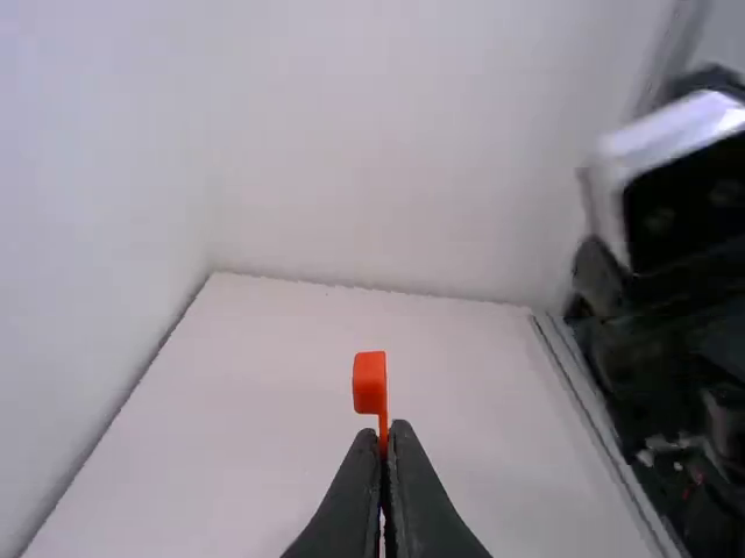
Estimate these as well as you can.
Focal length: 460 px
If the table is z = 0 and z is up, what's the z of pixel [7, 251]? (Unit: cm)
About 26.8 cm
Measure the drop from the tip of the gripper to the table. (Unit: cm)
About 40.7 cm
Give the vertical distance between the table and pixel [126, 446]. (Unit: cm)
About 0.0 cm
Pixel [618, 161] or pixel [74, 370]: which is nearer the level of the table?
Pixel [74, 370]
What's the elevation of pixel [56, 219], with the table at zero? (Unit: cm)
About 27.2 cm
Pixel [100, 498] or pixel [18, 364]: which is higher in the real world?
Pixel [18, 364]
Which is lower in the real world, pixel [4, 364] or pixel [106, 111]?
Pixel [4, 364]
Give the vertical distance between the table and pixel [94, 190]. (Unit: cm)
About 28.0 cm
